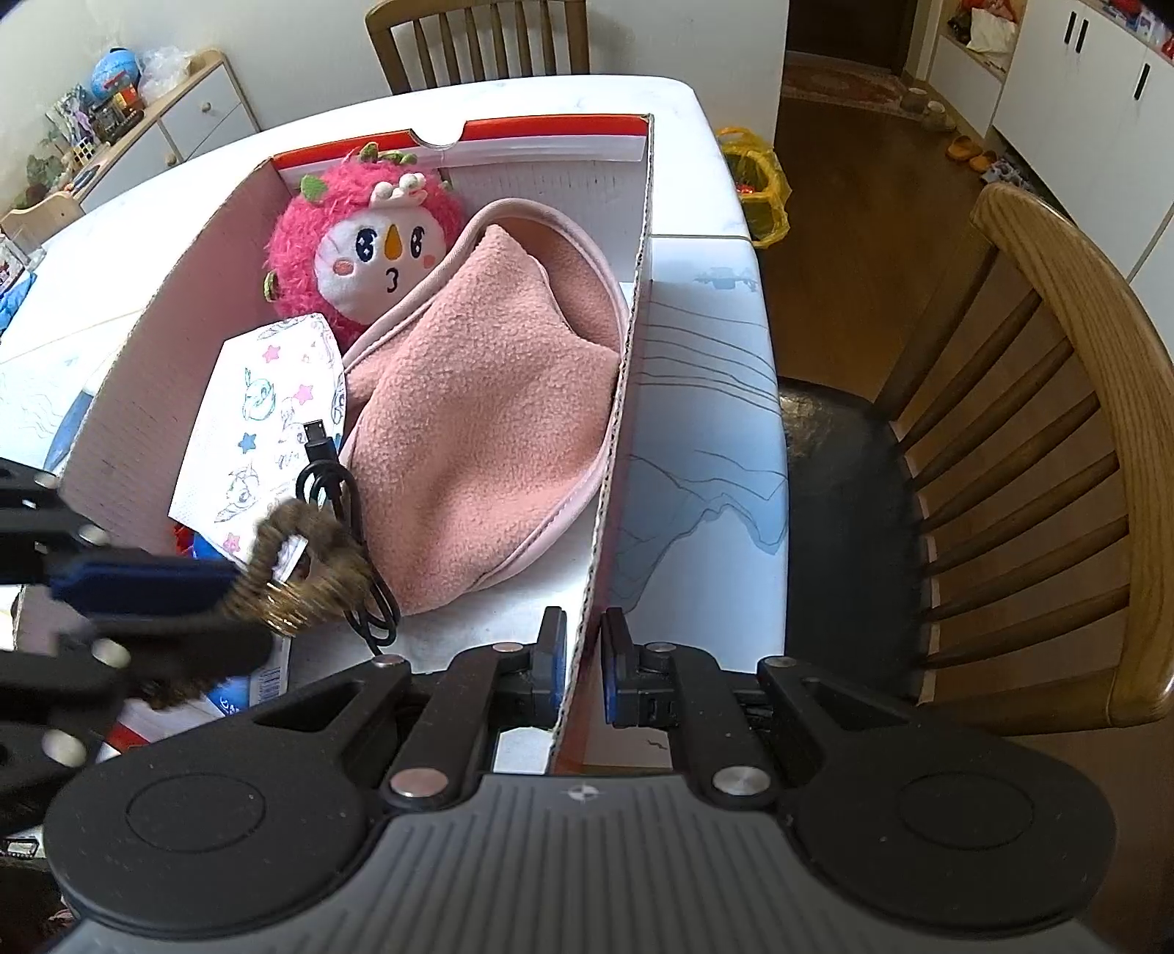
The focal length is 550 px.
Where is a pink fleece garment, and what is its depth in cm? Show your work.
Position in the image: (483, 398)
Edge pixels: (391, 333), (566, 505)
Size in pixels = sqrt((566 - 391)^2 + (505 - 333)^2) = 245 px
Physical size: about 8.8 cm
Depth = focal length * physical size / size in pixels = 550 * 8.8 / 245 = 19.8 cm
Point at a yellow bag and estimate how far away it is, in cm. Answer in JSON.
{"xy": [752, 160], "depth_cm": 105.0}
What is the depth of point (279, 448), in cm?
17.7
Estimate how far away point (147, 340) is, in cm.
17.8
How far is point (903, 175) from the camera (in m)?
1.45
